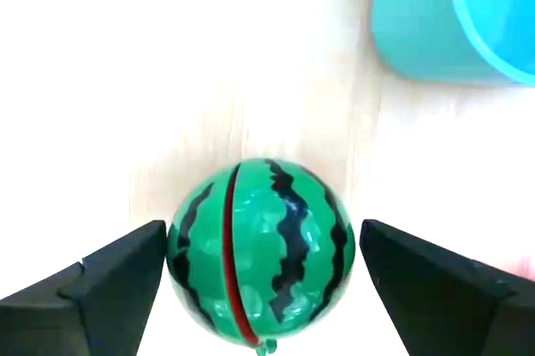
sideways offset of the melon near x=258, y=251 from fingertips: Left: 0.4 cm.
